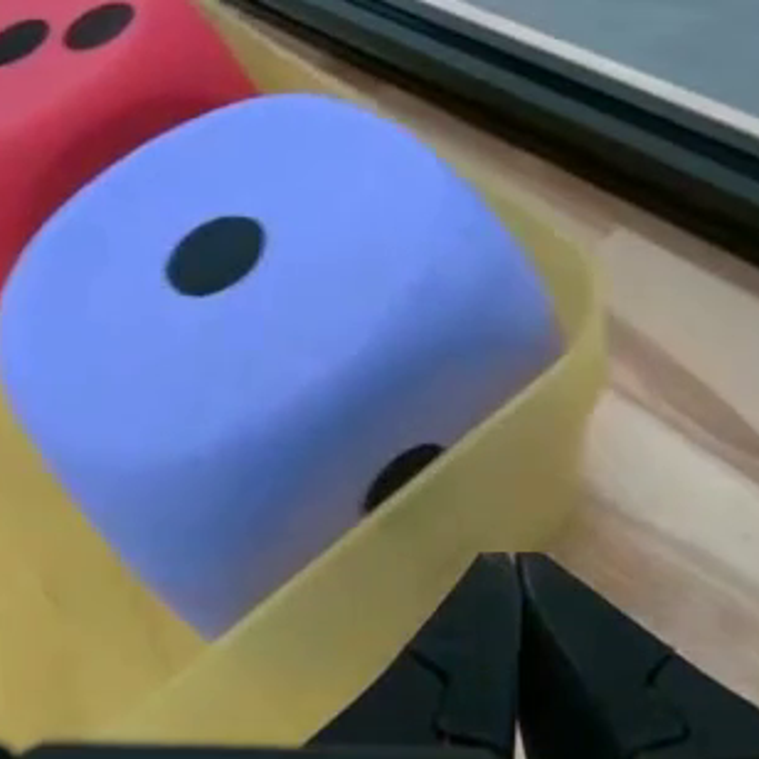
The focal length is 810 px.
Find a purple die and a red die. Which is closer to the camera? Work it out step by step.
Purple die: at (274, 306), depth ≈ 12.3 cm
Red die: at (28, 89), depth ≈ 17.2 cm
Comparison: 12.3 < 17.2
Closer: purple die
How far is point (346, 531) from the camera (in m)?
0.121
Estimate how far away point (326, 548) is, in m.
0.121
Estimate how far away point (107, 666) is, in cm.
19.2
